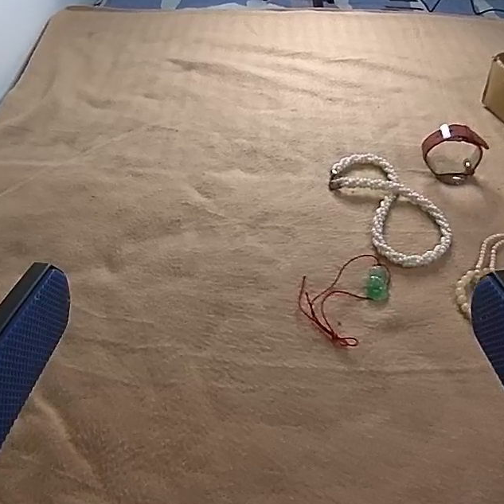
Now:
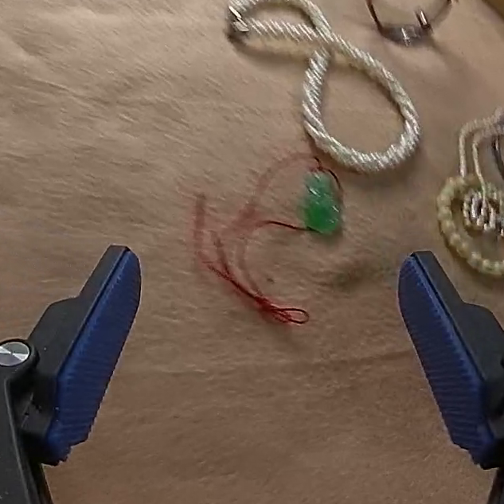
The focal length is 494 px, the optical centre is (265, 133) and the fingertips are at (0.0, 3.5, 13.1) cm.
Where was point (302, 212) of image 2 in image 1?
[364, 289]
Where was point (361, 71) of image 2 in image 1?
[415, 205]
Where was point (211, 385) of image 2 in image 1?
[295, 375]
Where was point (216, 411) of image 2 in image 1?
[296, 389]
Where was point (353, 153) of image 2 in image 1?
[401, 255]
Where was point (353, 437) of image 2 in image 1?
[378, 416]
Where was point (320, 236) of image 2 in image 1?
[374, 302]
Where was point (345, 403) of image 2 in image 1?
[375, 395]
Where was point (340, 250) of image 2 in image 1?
[385, 310]
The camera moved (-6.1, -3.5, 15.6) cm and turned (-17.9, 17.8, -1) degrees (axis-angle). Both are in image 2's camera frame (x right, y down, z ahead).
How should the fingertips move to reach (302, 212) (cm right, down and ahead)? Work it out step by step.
Same point in image 1: (364, 289)
Lens distortion: small
Without the rotation = (364, 289) rotated by (17.9, -17.8, 1) degrees = (206, 128)
Shift in x = 206 - 302 = -96 px
Pixels from centre = 206 - 265 = -59 px
Depth = (focal length * move right - pixels from centre * move ahead) / shift = (494 * (-6.1) - (-59) * 15.6) / (-96) = (-3013.4 - (-920.4)) / (-96) = -2093 / (-96) = 21.8 cm
Right of the camera = (x - centre x) * depth / focal length = (302 - 265) * 21.8 / 494 = 1.6 cm
Down from the camera = (y - centre y) * depth / focal length = (212 - 133) * 21.8 / 494 = 3.5 cm
From the fingertips = (right, down, depth) - fingertips = (1.6, 3.5, 21.8) - (0.0, 3.5, 13.1) = (1.6, 0.0, 8.7) cm
Between the fingers? no
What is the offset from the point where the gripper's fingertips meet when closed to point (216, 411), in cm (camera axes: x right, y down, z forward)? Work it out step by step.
Same point in image 1: (296, 389)
Lens distortion: noticeable, but triangulation still works here
Without the rotation = (296, 389) rotated by (17.9, -17.8, 1) degrees = (141, 218)
Shift in y = 218 - 411 = -193 px
Pixels from centre = 218 - 133 = 85 px
Depth = (focal length * move down - pixels from centre * move ahead) / shift = (494 * (-3.5) - 85 * 15.6) / (-193) = (-1729 - 1326) / (-193) = -3055 / (-193) = 15.8 cm
Right of the camera ~ -1.8 cm
Down from the camera ~ 10.1 cm
From the fingertips = (right, down, depth) - fingertips = (-1.8, 10.1, 15.8) - (0.0, 3.5, 13.1) = (-1.8, 6.6, 2.7) cm
Between the fingers? no
